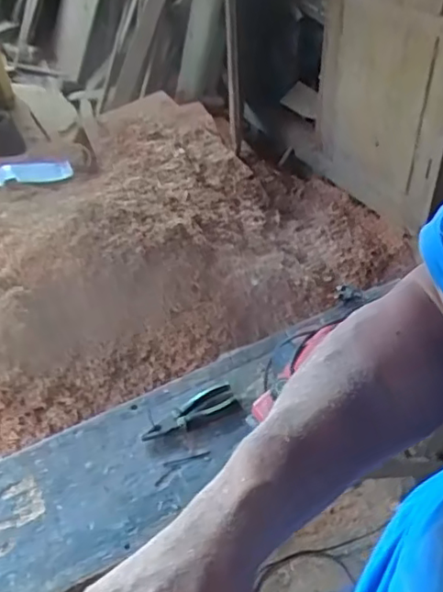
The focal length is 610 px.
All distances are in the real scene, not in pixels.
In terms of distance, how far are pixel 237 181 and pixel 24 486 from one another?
117.1 centimetres

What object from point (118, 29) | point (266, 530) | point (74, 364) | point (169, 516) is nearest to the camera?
point (266, 530)

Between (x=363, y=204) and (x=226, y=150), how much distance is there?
47.9 centimetres

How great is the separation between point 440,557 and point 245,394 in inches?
29.50

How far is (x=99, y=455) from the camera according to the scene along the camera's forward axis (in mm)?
1028

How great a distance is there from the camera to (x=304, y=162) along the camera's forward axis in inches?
82.15

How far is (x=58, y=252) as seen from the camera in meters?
1.467

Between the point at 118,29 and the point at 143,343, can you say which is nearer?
the point at 143,343

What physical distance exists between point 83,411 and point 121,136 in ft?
3.323

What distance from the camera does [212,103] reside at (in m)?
2.405

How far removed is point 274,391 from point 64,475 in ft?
1.223

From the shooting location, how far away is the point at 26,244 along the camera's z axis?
150.4 cm

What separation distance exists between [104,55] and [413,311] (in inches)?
93.67

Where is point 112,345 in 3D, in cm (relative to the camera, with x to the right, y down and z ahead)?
(-25.7, 11.8, 144.8)

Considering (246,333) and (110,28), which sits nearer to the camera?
(246,333)

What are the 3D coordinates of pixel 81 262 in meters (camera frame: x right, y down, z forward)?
(-0.328, -0.078, 1.451)

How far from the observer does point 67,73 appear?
269.8 centimetres

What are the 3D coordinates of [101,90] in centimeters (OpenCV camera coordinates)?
(-49.0, -83.9, 258.1)

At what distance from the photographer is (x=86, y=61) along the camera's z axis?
2.562 m

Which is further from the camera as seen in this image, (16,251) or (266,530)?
(16,251)

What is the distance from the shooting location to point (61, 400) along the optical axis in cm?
140.5

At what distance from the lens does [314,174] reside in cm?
207.2

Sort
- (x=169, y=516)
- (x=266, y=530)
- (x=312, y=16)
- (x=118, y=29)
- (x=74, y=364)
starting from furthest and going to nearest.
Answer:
(x=118, y=29)
(x=312, y=16)
(x=74, y=364)
(x=169, y=516)
(x=266, y=530)
